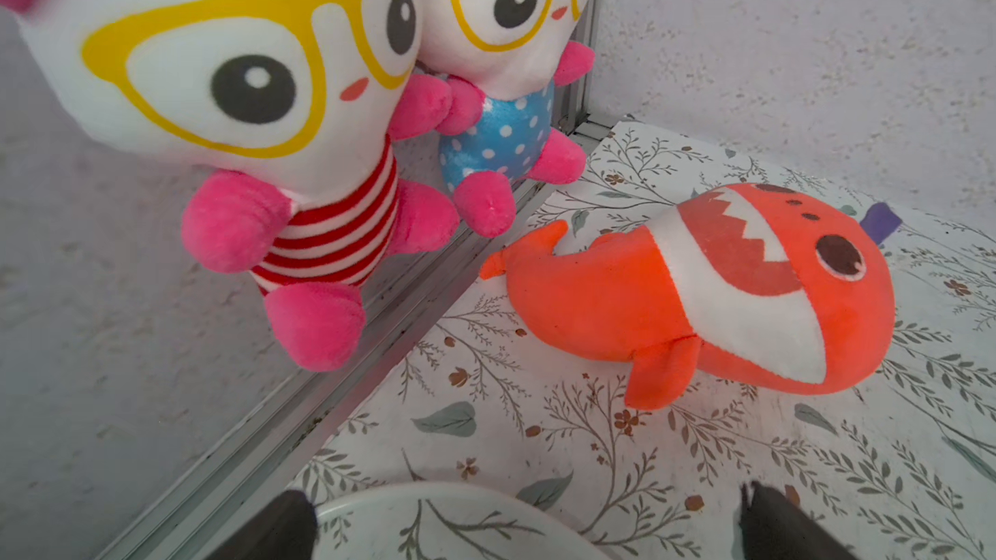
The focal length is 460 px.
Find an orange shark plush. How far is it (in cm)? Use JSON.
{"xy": [747, 289], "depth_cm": 19.9}
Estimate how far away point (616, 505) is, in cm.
21.3
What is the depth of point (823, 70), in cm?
37.5
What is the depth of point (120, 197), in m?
0.19
